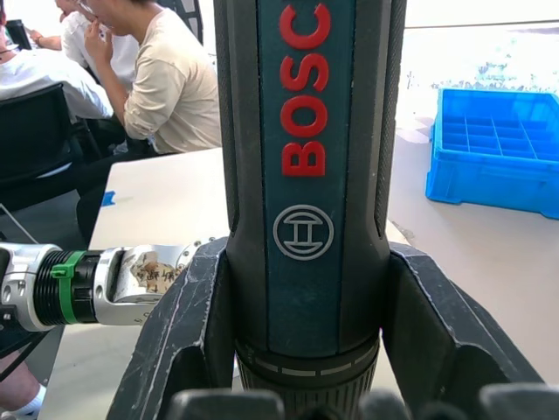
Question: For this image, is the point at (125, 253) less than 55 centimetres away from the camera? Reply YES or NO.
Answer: YES.

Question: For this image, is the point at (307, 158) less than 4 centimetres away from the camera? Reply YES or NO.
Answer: NO.

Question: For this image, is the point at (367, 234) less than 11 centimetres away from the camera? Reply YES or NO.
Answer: YES.

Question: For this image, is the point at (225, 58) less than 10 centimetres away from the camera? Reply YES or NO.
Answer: YES.

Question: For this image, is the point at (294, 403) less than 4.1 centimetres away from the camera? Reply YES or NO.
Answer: NO.

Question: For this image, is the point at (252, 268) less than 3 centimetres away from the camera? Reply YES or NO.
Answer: NO.

